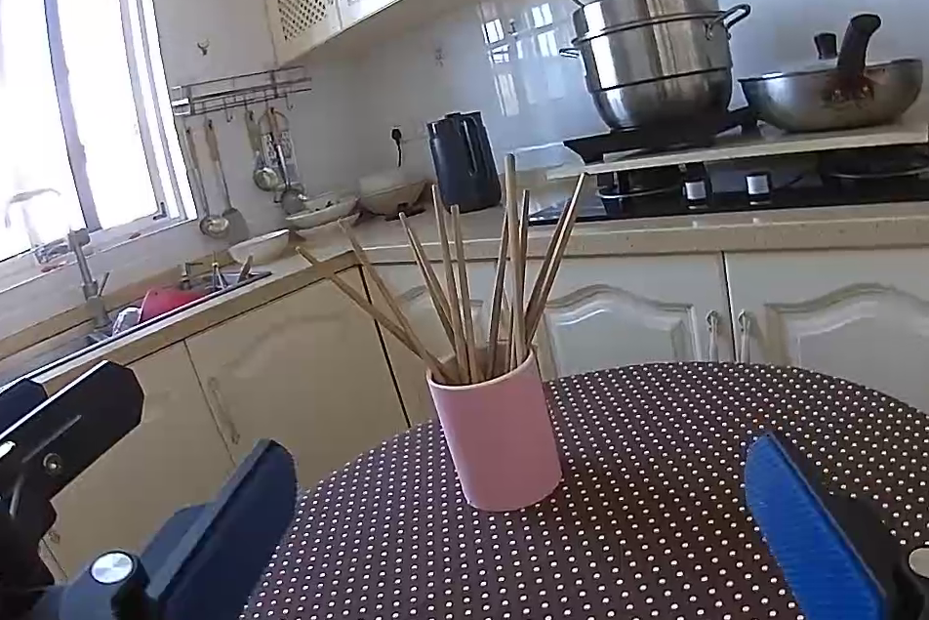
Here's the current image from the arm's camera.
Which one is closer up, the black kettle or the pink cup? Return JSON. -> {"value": "pink cup"}
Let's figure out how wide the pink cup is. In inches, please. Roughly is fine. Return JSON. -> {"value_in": 3}
